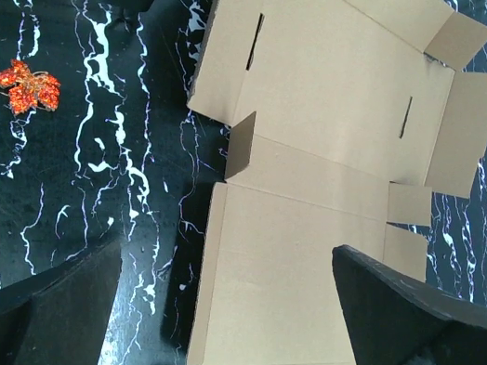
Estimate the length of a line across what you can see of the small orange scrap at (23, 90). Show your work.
Real size ≈ 3.7 cm
Edge pixels: (10, 100), (48, 74)
Apparent size = √((48 − 10)² + (100 − 74)²) = 46 px
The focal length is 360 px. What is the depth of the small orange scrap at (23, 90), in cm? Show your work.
Depth = focal length × real size / apparent size = 360 × 3.7 / 46 = 29.0 cm
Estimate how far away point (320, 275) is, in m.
0.43
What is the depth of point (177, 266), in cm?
34.1
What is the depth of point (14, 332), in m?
0.07
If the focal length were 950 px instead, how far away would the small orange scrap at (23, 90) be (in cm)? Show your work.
Depth = focal length × real size / apparent size = 950 × 3.7 / 46 = 76.4 cm
